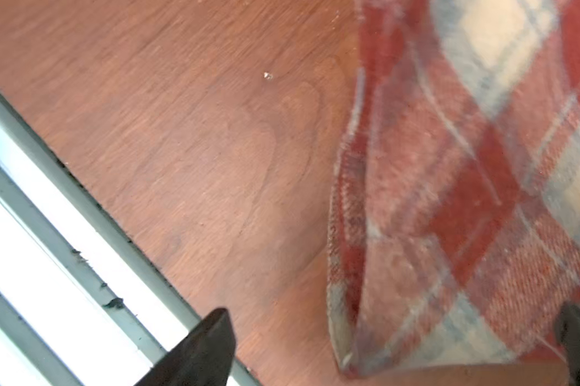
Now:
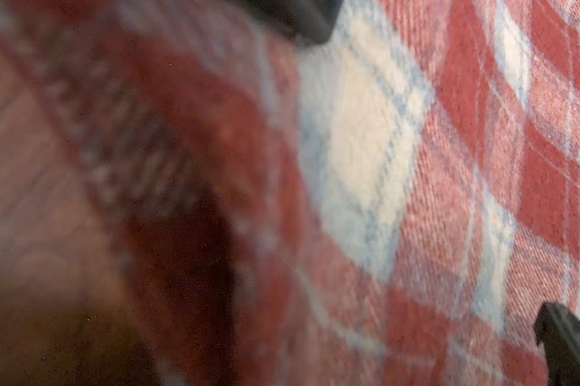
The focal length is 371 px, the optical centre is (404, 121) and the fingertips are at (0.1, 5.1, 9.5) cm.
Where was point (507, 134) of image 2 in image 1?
out of view
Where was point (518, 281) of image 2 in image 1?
out of view
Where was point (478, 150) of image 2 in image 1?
out of view
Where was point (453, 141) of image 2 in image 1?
[557, 63]
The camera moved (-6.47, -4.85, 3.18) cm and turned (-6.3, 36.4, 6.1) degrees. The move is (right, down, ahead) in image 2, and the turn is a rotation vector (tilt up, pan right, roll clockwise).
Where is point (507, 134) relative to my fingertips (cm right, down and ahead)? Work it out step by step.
In image 1: out of view, so can't triangulate
Depth ~ 16.5 cm
Right of the camera = (x - centre x) * depth / focal length = (507 - 404) * 16.5 / 371 = 4.6 cm
Down from the camera = (y - centre y) * depth / focal length = (134 - 121) * 16.5 / 371 = 0.6 cm
Offset = (right, down, depth) - fingertips = (4.6, 0.6, 16.5) - (0.1, 5.1, 9.5) = (4.5, -4.5, 7.0) cm
If I closed now, would that point be between the fingertips? no
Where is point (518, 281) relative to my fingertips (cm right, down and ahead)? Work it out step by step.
In image 1: out of view, so can't triangulate
Depth ~ 16.1 cm
Right of the camera ~ 5.0 cm
Down from the camera ~ 6.5 cm
Offset = (right, down, depth) - fingertips = (5.0, 6.5, 16.1) - (0.1, 5.1, 9.5) = (4.9, 1.4, 6.6) cm
If I closed now, would that point be between the fingertips? no
